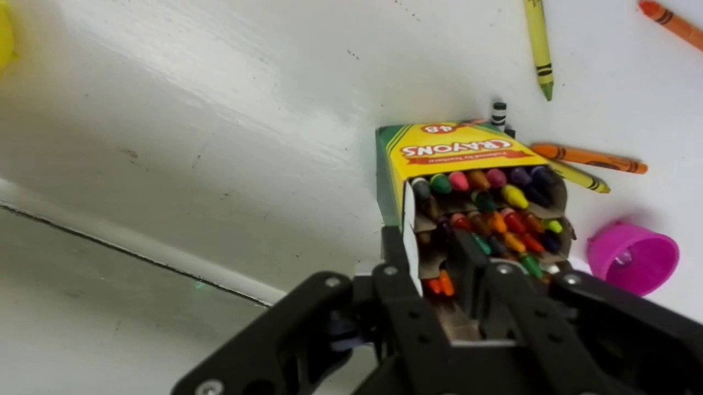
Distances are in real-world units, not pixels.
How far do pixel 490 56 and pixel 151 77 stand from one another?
0.20 meters

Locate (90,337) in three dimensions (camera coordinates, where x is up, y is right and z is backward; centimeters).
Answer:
(-10.7, -20.6, -31.5)

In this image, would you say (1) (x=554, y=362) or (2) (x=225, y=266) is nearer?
(1) (x=554, y=362)

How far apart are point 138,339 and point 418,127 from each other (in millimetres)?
272

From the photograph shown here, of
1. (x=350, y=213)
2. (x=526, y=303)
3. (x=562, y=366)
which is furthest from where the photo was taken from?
(x=350, y=213)

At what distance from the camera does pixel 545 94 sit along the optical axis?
257 millimetres

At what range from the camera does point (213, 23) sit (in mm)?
225

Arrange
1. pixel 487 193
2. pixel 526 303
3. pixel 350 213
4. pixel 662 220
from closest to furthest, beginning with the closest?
pixel 526 303 < pixel 487 193 < pixel 350 213 < pixel 662 220

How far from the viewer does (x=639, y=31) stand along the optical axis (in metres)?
0.25

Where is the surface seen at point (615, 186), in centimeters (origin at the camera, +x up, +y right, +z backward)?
(1.0, 19.2, -29.7)

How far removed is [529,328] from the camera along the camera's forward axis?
9.2cm

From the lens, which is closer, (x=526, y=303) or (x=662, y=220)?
(x=526, y=303)

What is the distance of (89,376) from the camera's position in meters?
0.33

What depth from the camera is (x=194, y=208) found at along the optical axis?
275 mm

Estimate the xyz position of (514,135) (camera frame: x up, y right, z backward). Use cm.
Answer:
(4.3, 10.6, -26.8)

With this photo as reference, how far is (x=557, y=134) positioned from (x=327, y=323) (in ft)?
0.76

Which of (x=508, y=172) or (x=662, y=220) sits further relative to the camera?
(x=662, y=220)

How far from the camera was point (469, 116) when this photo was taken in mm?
263

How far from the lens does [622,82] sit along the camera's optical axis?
26.2 centimetres

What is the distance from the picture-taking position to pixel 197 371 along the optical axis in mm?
85

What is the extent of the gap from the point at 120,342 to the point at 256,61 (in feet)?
0.81

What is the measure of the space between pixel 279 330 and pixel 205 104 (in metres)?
0.19

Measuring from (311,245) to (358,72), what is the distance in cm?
12.8
